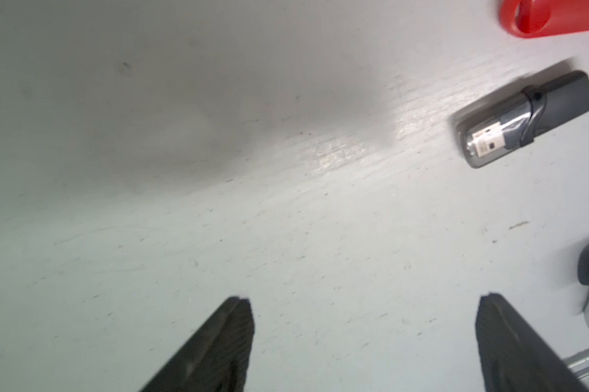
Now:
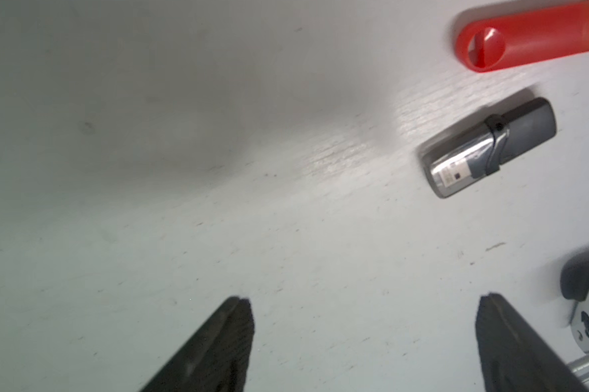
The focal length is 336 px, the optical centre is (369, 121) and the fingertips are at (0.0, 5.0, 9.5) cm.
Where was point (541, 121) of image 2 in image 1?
[578, 94]
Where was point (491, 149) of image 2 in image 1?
[527, 120]
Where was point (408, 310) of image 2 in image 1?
[427, 288]
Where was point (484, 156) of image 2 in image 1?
[520, 127]
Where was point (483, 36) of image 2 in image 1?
[530, 0]
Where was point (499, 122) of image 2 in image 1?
[538, 92]
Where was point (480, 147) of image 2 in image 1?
[516, 117]
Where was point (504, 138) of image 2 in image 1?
[540, 109]
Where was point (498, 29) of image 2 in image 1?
out of view
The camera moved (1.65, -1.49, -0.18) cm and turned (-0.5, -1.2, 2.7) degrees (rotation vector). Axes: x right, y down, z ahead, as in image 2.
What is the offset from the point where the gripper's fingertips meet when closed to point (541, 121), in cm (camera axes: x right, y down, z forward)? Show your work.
In image 1: (578, 94)
Lens distortion: small
Corrected for the turn = (578, 94) rotated by (0.5, 1.2, -2.7) degrees = (586, 81)
Disparity in x = 586 - 541 = 45 px
Pixels from centre = 586 - 369 = 217 px
Depth = (focal length × move right - pixels from centre × move ahead) / disparity = (336 × 1.65 - 217 × (-0.18)) / 45 = (554.4 - (-39.06)) / 45 = 593.46 / 45 = 13.2 cm
Right of the camera = (x - centre x) × depth / focal length = (541 - 369) × 13.2 / 336 = 6.8 cm
Down from the camera = (y - centre y) × depth / focal length = (121 - 121) × 13.2 / 336 = 0.0 cm
From the fingertips = (right, down, depth) - fingertips = (6.8, 0.0, 13.2) - (0.0, 5.0, 9.5) = (6.8, -5.0, 3.7) cm
Would closing now pinch that exact spot? no
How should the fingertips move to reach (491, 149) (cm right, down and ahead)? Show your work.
In image 1: (527, 120)
Lens distortion: small
Corrected for the turn = (527, 120) rotated by (0.5, 1.2, -2.7) degrees = (535, 109)
Disparity in x = 535 - 491 = 44 px
Pixels from centre = 535 - 369 = 166 px
Depth = (focal length × move right - pixels from centre × move ahead) / disparity = (336 × 1.65 - 166 × (-0.18)) / 44 = (554.4 - (-29.88)) / 44 = 584.28 / 44 = 13.3 cm
Right of the camera = (x - centre x) × depth / focal length = (491 - 369) × 13.3 / 336 = 4.8 cm
Down from the camera = (y - centre y) × depth / focal length = (149 - 121) × 13.3 / 336 = 1.1 cm
From the fingertips = (right, down, depth) - fingertips = (4.8, 1.1, 13.3) - (0.0, 5.0, 9.5) = (4.8, -3.9, 3.8) cm
Would closing now pinch that exact spot? no
